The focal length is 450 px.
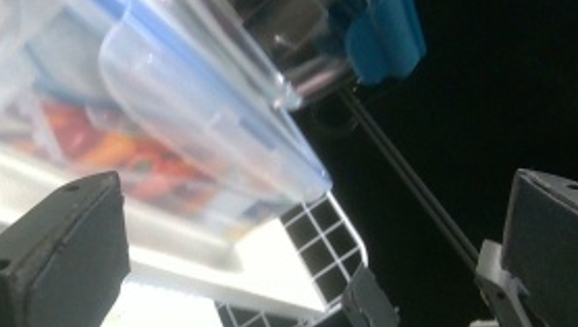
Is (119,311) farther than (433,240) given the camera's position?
No

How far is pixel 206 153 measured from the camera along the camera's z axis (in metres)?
0.174

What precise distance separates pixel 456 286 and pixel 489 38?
27.02 inches

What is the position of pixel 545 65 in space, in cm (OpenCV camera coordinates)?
(67.4, -25.7, 121.0)

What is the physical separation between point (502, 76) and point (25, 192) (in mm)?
1311

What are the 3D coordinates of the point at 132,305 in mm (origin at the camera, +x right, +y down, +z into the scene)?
(-163, 147, 460)

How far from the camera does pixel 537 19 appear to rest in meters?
1.245

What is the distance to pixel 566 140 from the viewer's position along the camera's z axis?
114.1 centimetres

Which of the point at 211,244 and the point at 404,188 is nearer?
the point at 211,244

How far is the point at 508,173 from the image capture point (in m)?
1.164

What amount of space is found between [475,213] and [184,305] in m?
0.859

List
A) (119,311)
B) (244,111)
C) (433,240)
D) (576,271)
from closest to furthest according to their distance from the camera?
(576,271), (244,111), (119,311), (433,240)

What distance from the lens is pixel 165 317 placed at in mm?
502

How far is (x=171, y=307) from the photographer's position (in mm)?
524

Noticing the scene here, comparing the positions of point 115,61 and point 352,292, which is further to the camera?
point 352,292

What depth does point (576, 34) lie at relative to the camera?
1198 millimetres

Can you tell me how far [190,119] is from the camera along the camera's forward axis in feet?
0.507

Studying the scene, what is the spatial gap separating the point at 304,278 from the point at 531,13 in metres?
1.218

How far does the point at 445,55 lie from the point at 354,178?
440mm

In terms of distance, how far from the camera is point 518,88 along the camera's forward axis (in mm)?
1219

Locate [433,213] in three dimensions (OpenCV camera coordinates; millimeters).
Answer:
(372, 129, 1184)

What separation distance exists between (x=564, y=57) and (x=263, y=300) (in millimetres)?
1237

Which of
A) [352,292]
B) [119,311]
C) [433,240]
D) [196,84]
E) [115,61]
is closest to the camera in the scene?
[115,61]
